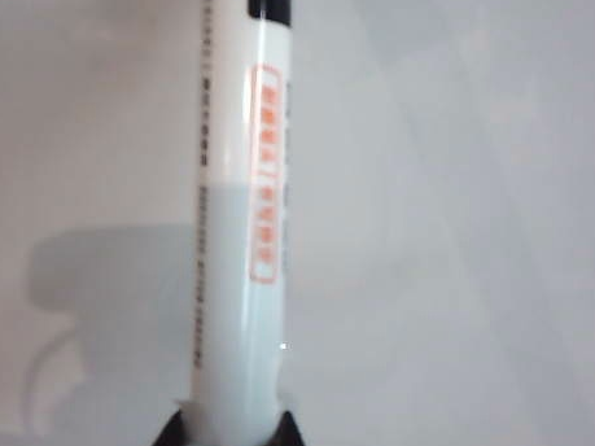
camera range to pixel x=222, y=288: 8.8 centimetres
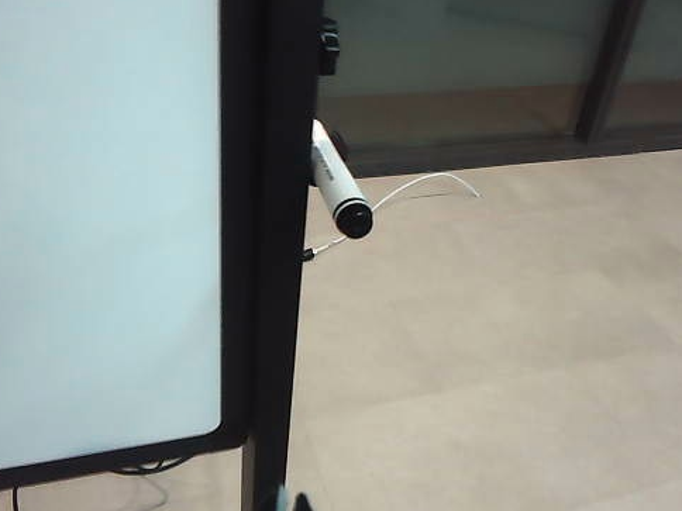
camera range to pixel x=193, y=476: 114.2 centimetres
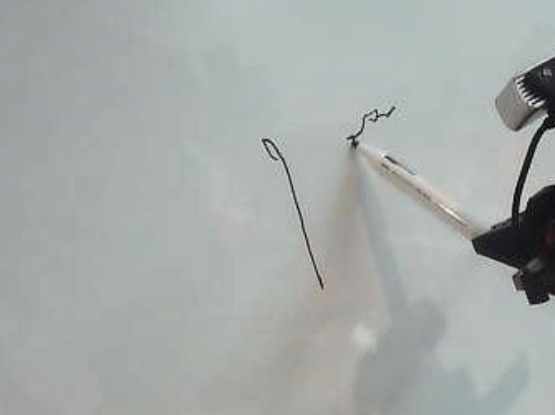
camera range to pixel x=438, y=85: 57.4 centimetres
